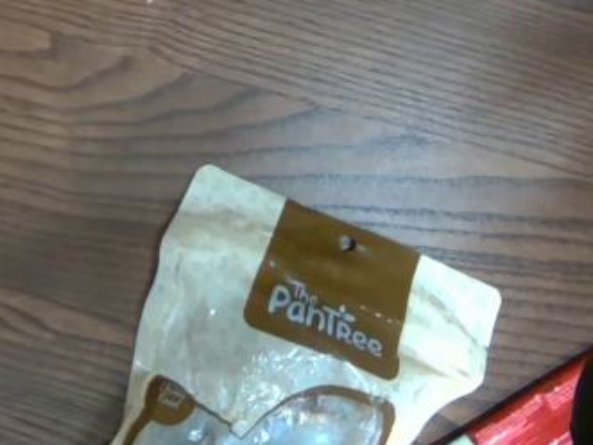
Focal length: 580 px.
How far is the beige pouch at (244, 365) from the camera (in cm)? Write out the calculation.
Physical size ≈ 13.5 cm
Opposite edges: (139, 332), (425, 422)
Size in pixels = √((425 - 139)² + (422 - 332)²) = 300 px
Distance from the camera = focal length × physical size / size in pixels = 580 × 13.5 / 300 = 26.1 cm
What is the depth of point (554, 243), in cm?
28.4
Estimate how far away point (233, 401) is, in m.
0.25
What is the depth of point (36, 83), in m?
0.28
